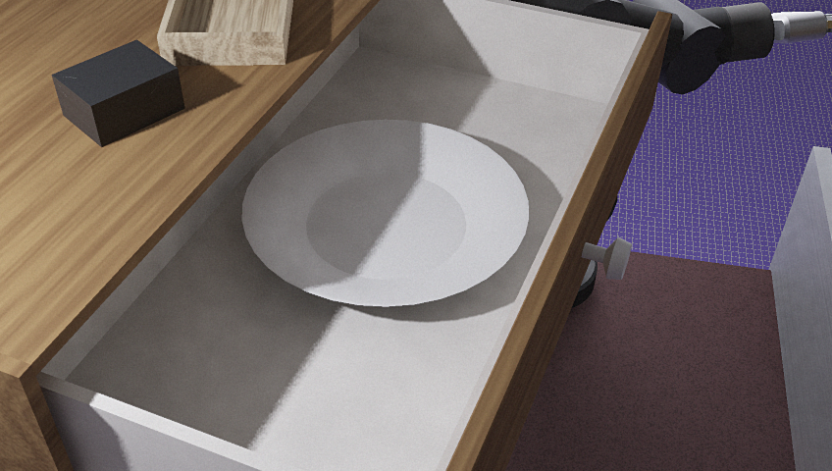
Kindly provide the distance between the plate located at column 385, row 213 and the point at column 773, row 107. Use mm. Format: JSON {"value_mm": 2595}
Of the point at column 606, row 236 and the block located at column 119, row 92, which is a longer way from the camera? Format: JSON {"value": "point at column 606, row 236"}
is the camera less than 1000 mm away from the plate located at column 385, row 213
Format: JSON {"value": true}
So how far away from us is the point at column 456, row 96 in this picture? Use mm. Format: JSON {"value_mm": 820}
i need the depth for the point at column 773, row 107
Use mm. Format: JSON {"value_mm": 2995}
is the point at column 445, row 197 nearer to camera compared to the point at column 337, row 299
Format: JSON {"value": false}
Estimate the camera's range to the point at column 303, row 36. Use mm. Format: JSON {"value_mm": 697}
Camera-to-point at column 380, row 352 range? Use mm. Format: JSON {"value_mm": 605}
